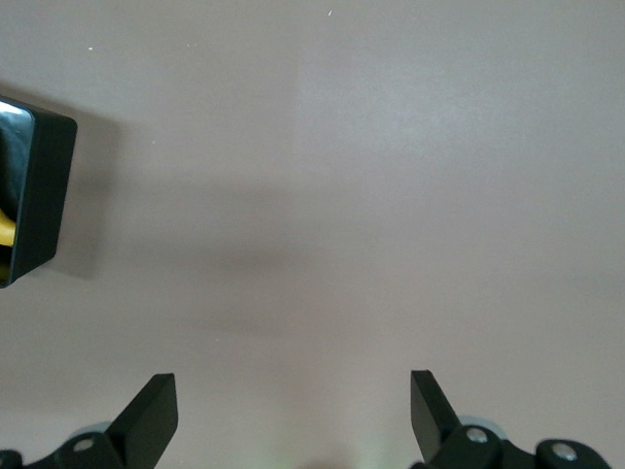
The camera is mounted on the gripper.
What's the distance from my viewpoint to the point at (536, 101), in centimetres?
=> 54
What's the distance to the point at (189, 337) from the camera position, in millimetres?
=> 655
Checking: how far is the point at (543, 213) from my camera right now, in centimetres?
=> 58
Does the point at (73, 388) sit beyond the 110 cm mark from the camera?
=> No
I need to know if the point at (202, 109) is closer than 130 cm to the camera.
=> Yes
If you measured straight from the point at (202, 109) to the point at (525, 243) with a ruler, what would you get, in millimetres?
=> 514
